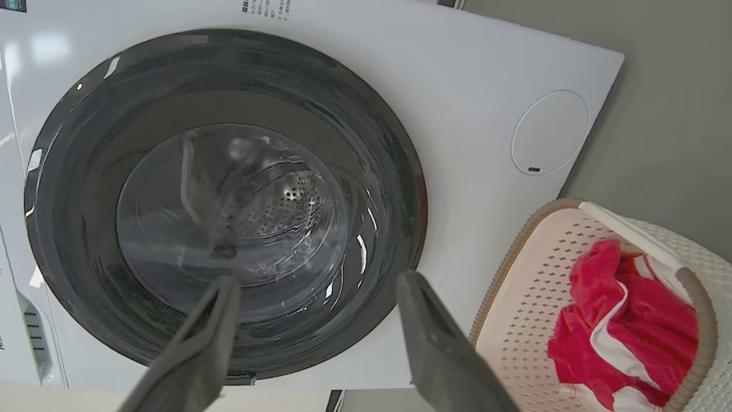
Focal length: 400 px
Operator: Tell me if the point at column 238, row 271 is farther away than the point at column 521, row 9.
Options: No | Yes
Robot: No
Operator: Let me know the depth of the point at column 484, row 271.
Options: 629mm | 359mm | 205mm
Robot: 629mm
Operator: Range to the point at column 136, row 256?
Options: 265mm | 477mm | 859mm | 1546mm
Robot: 477mm
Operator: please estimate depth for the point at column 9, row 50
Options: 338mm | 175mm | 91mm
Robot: 338mm
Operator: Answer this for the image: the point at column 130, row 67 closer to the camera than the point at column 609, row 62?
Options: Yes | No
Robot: Yes
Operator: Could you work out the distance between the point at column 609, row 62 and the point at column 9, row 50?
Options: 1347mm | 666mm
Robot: 666mm
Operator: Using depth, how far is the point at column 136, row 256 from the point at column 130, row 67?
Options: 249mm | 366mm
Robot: 249mm
